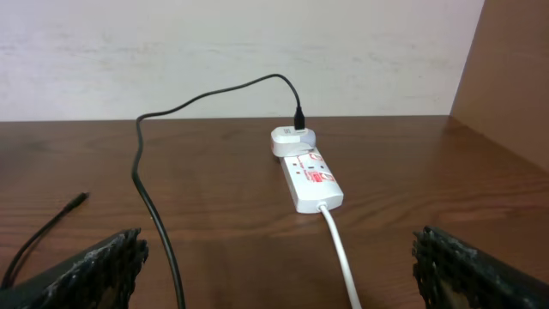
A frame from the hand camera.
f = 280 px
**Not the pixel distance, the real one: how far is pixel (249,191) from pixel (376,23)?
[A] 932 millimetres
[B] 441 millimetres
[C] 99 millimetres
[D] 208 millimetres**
B

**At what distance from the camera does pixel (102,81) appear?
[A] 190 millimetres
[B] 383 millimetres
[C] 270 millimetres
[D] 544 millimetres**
D

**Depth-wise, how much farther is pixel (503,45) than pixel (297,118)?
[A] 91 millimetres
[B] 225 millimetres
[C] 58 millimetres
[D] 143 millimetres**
A

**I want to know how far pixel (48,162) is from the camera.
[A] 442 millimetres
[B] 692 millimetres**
A

